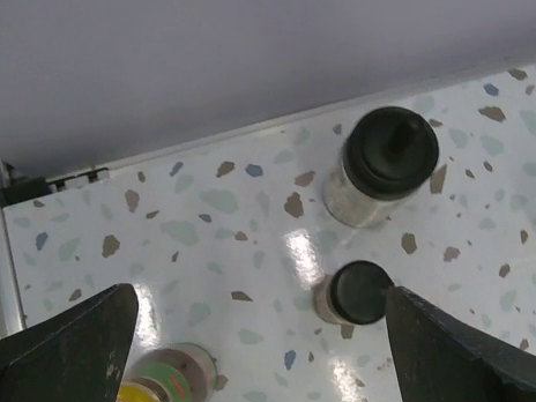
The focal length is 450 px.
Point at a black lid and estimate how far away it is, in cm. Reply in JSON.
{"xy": [391, 148], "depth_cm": 29.5}
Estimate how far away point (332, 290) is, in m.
0.28
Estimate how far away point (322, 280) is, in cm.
38.8
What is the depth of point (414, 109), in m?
0.43
